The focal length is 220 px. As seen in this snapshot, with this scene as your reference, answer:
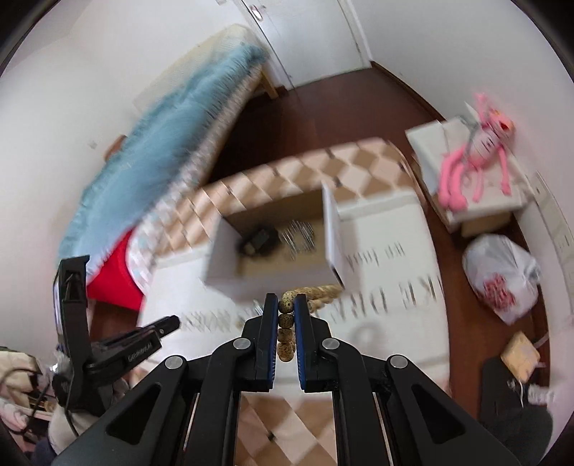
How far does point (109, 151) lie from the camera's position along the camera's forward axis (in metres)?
1.474

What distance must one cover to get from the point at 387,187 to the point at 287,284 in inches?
8.71

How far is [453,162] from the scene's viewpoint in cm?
52.6

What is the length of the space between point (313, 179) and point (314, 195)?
0.374 feet

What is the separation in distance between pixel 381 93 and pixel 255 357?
1.834 m

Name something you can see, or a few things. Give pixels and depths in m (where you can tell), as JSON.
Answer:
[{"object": "open cardboard box", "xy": [230, 262], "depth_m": 0.348}, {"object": "bracelet", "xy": [287, 323]}]

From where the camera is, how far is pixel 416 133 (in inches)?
25.88

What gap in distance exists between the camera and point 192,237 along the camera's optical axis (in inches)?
18.51

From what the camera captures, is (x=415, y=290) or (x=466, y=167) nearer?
(x=415, y=290)

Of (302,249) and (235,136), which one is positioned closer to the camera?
(302,249)

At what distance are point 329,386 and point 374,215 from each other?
11.09 inches

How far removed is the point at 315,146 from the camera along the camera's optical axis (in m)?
1.211

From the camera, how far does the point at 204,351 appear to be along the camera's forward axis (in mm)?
309

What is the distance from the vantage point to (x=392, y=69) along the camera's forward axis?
1.183 meters

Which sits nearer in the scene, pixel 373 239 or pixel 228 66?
pixel 373 239

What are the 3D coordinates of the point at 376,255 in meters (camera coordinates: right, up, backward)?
(0.121, -0.015, -0.277)

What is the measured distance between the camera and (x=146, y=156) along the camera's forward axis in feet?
1.863

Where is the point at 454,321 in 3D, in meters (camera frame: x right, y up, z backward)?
(0.529, -0.243, -0.508)
